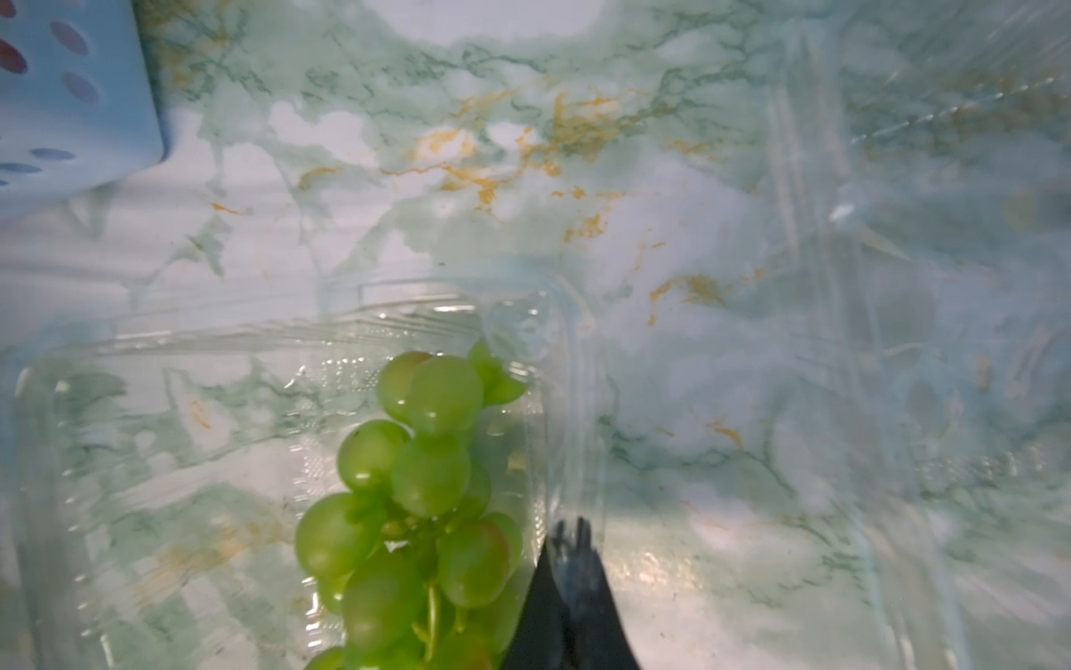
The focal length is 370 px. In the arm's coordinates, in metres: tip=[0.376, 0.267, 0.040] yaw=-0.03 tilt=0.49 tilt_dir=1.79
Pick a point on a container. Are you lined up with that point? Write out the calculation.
Container: at (180, 420)
Spot straight below the gripper: (569, 495)
Offset right in the image ≈ -0.149 m
Offset up in the image ≈ 0.018 m
Image right, in the arm's axes = (cos(yaw), sin(yaw)) = (cos(-0.03), sin(-0.03)) = (1.000, -0.030)
Image up, in the arm's axes = (-sin(yaw), cos(yaw)) = (0.030, 1.000)
Move = offset right × image right + offset up × image up = -0.149 × (1.000, -0.030) + 0.018 × (0.030, 1.000) = (-0.148, 0.022) m
New position = tip + move = (0.376, 0.267) + (-0.148, 0.022) = (0.228, 0.289) m
Distance to move = √((-0.148)² + 0.022²) = 0.150 m
Lined up (within 0.02 m)? 0.150 ≥ 0.02, so no
